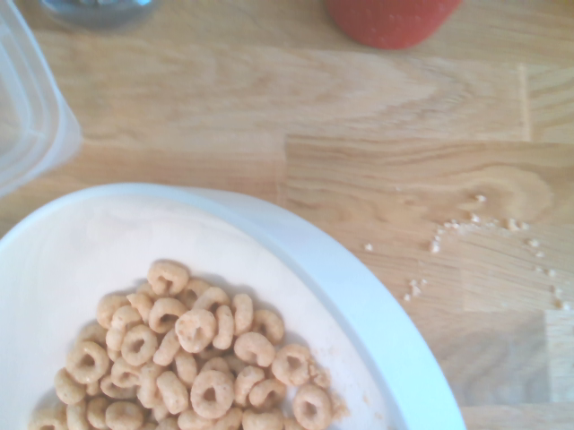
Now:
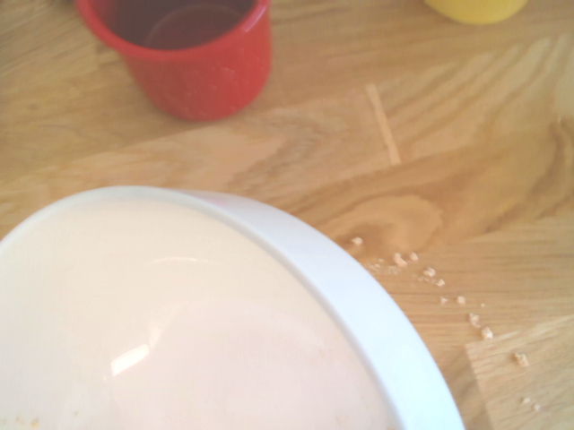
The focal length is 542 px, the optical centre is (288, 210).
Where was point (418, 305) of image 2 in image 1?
[516, 267]
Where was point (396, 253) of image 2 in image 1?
[511, 219]
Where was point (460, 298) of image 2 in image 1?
[551, 272]
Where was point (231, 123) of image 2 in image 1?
[394, 58]
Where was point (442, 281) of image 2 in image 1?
[541, 253]
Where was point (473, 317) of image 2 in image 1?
[558, 290]
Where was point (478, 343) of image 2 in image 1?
[555, 312]
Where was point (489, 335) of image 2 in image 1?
[566, 308]
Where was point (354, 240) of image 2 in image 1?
[478, 197]
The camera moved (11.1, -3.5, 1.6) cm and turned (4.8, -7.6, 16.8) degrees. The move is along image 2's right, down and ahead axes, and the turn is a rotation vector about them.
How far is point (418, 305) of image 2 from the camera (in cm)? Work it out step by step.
Same point in image 1: (516, 267)
Lens distortion: small
Without the rotation = (516, 267) rotated by (-4.8, 7.6, -16.8) degrees = (622, 233)
Parallax in x = 622 - 418 = 204 px
Pixels from centre = 622 - 288 = 334 px
Depth = (focal length * move right - pixels from centre * move ahead) / parallax = (542 * 11.1 - 334 * 1.6) / 204 = (6016.2 - 534.4) / 204 = 5481.8 / 204 = 26.9 cm
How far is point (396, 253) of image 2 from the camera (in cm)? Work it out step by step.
Same point in image 1: (511, 219)
Lens distortion: small
Without the rotation = (511, 219) rotated by (-4.8, 7.6, -16.8) degrees = (599, 186)
Parallax in x = 599 - 396 = 203 px
Pixels from centre = 599 - 288 = 311 px
Depth = (focal length * move right - pixels from centre * move ahead) / parallax = (542 * 11.1 - 311 * 1.6) / 203 = (6016.2 - 497.6) / 203 = 5518.6 / 203 = 27.2 cm
